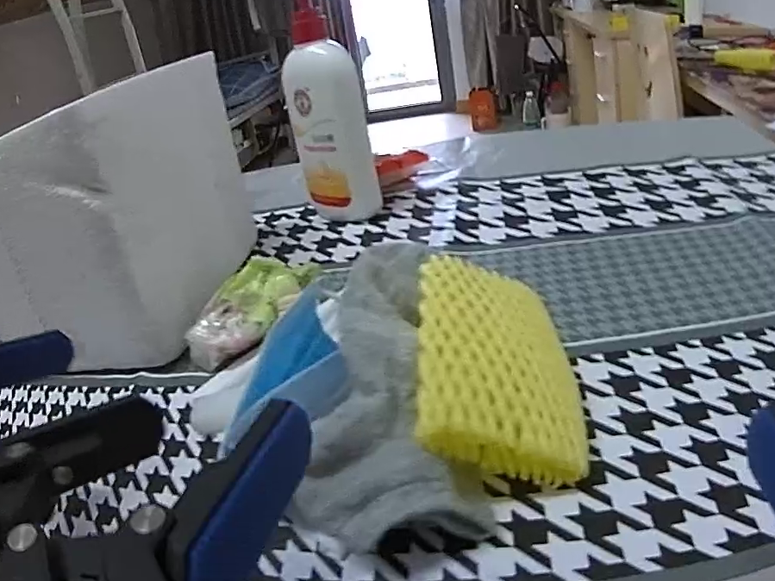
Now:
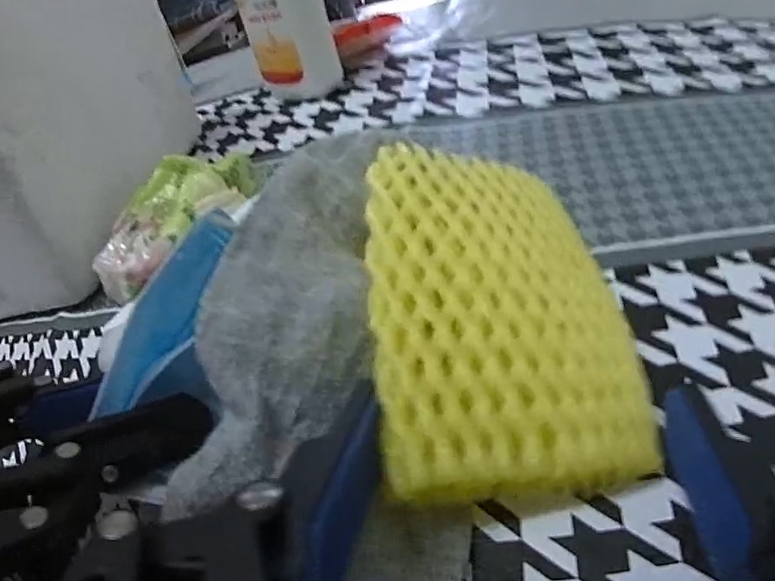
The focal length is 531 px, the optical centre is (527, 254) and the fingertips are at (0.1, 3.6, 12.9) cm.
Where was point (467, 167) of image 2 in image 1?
[488, 276]
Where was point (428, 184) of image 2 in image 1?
[461, 283]
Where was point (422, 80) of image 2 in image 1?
[449, 212]
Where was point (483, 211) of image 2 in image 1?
[496, 306]
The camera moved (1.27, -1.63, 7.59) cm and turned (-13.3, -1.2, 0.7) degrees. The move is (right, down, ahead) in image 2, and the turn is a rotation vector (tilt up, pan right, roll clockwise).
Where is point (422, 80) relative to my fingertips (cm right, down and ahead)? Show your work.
Same point in image 1: (449, 212)
Lens distortion: too large to triangulate
Depth by eye ~ 31.6 cm
Right of the camera ~ -6.6 cm
Down from the camera ~ -10.9 cm
From the fingertips = (right, down, depth) - fingertips = (-6.6, -10.9, 31.6) - (0.1, 3.6, 12.9) = (-6.7, -14.5, 18.7) cm
Between the fingers? no
